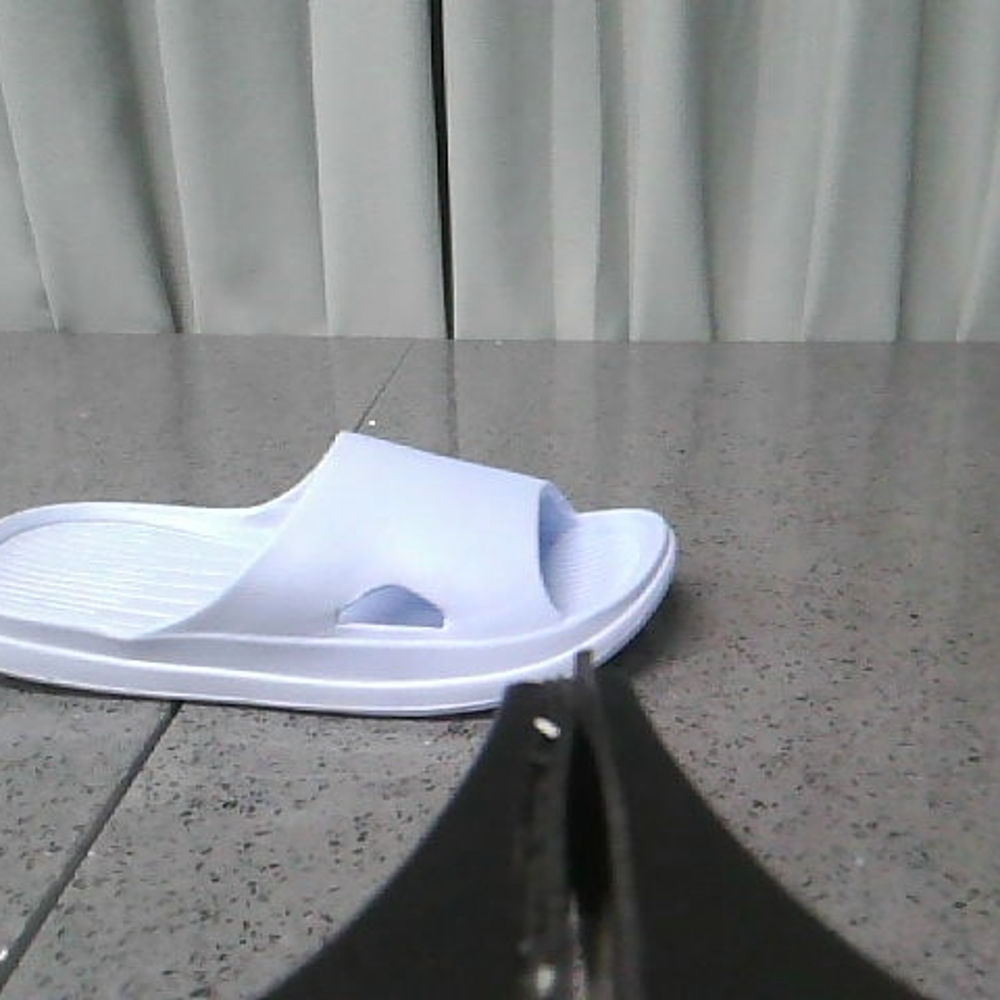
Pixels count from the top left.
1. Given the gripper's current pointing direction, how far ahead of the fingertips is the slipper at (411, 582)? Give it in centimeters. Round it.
It's 18 centimeters.
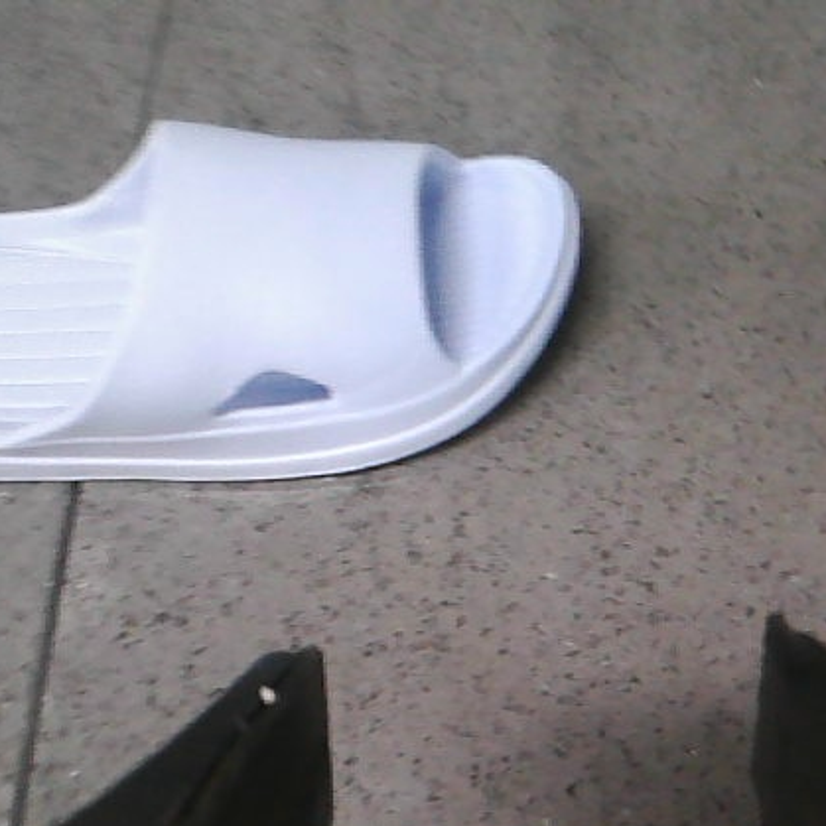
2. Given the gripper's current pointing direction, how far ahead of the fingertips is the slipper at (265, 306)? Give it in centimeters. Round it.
It's 16 centimeters.
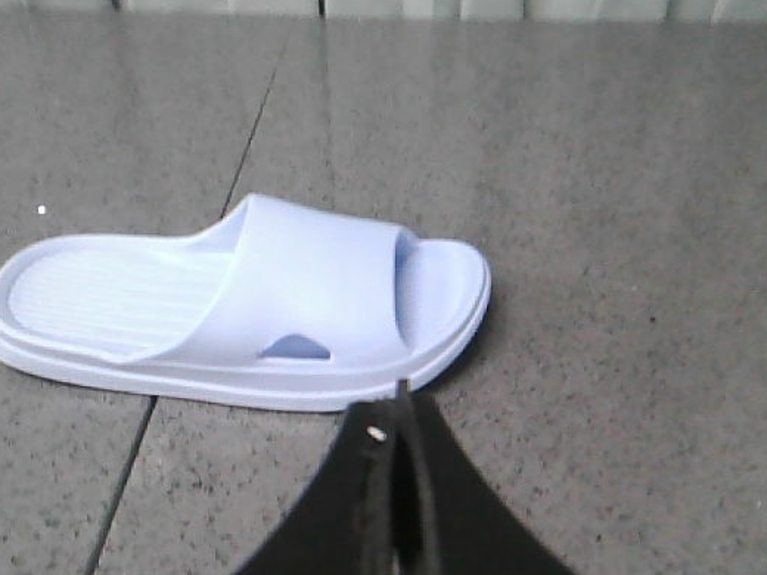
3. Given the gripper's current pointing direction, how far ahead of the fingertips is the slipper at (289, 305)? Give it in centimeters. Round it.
It's 19 centimeters.
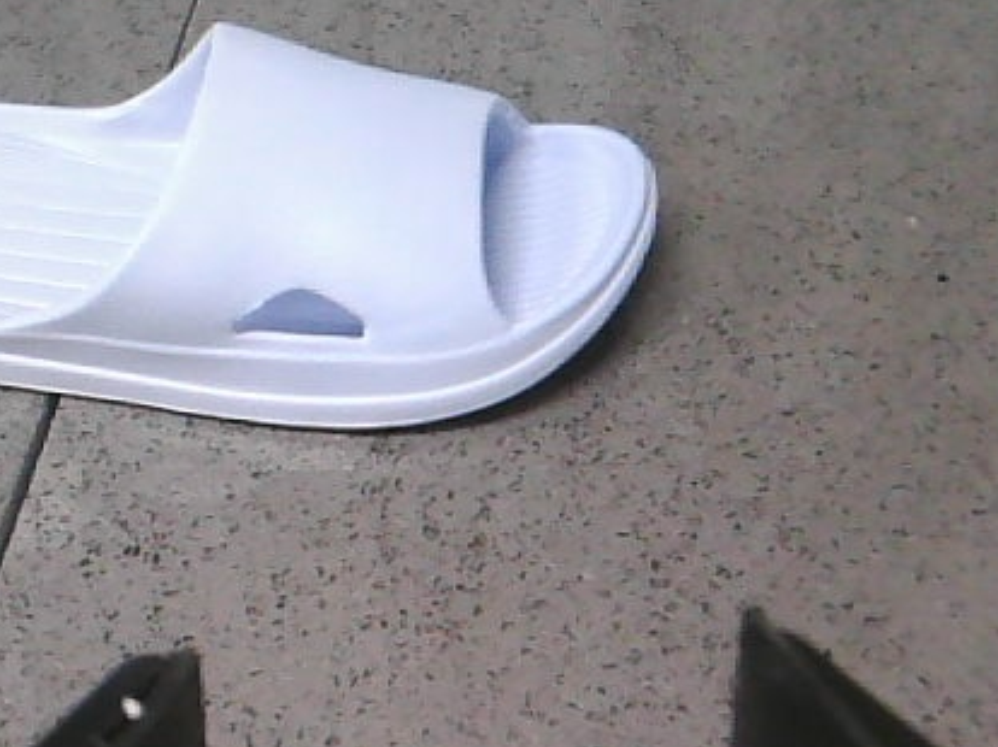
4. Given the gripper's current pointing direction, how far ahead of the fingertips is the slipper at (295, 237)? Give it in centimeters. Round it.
It's 18 centimeters.
